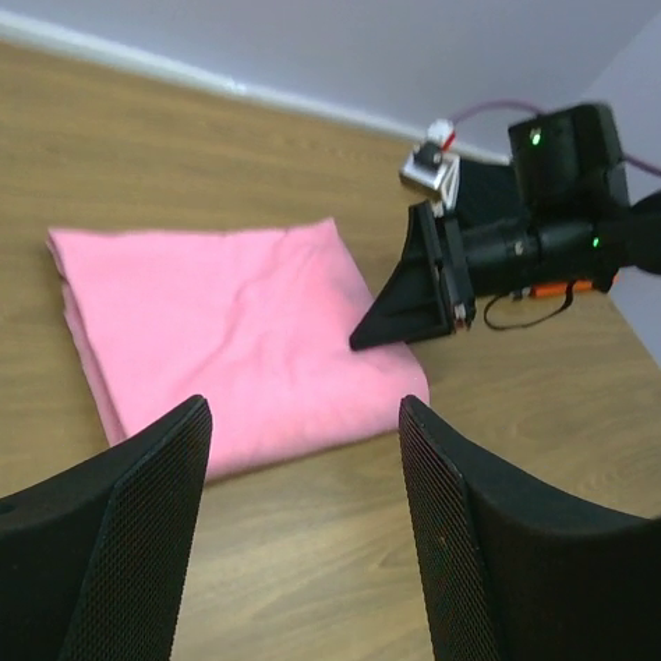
| the pink cloth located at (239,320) forward separation from fingertips along the approach axis (centimetres) | 20.5 |
| the pink cloth sideways correction (centimetres; count left as positive) | 6.1 |
